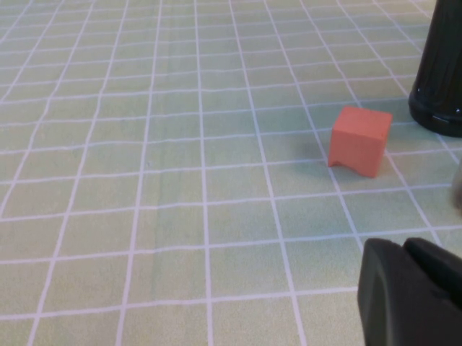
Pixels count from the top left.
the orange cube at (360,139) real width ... 0.037 metres.
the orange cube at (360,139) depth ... 0.304 metres.
